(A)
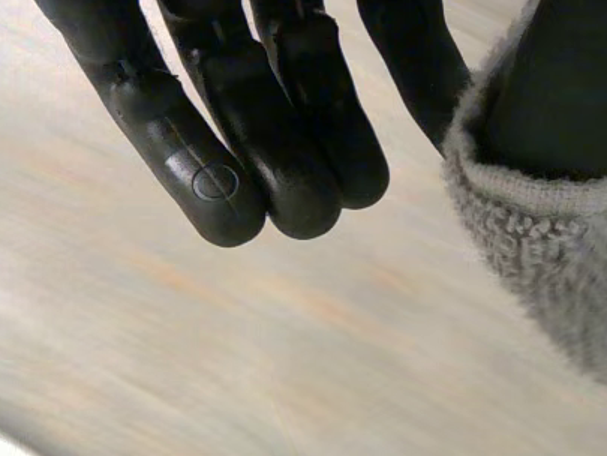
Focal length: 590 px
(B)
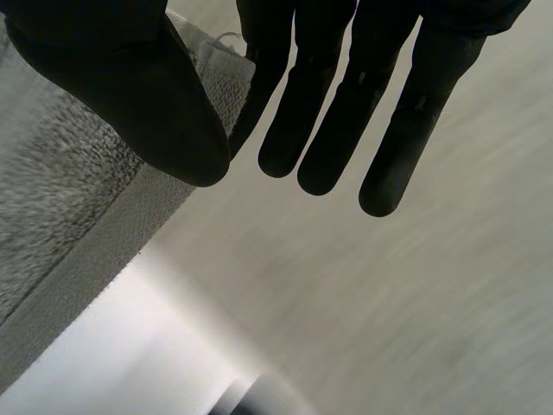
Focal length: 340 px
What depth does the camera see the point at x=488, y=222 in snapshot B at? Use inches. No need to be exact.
Depth: 21 in.
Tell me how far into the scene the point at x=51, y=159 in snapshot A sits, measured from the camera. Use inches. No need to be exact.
It's 20 in away.
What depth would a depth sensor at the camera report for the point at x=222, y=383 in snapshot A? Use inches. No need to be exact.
It's roughly 19 in from the lens.
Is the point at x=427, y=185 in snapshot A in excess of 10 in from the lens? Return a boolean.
true
